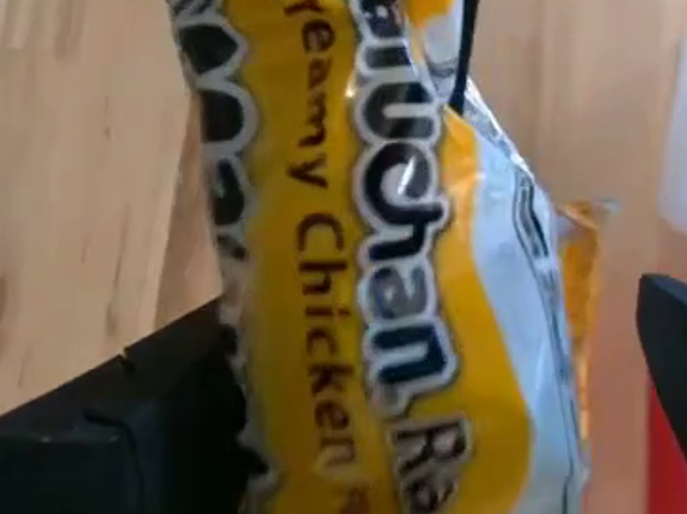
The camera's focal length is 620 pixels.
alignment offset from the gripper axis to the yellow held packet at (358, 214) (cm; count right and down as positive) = -1.6, -3.0
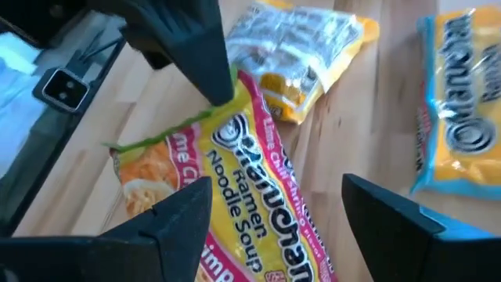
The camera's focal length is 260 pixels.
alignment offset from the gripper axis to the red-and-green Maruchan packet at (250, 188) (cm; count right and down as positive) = -1.3, +1.3
